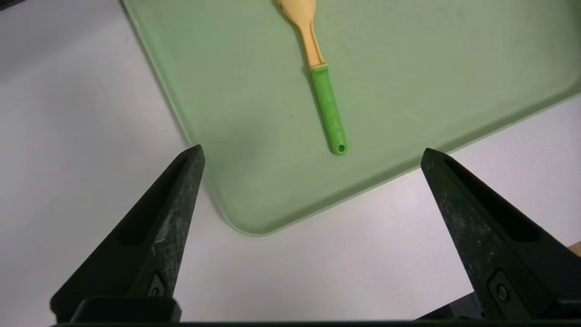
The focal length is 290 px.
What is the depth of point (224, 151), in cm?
25.4
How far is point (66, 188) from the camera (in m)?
0.247
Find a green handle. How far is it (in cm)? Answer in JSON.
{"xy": [319, 73], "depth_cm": 25.1}
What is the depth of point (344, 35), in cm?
25.8
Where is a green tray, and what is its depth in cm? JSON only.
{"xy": [450, 67], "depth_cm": 26.9}
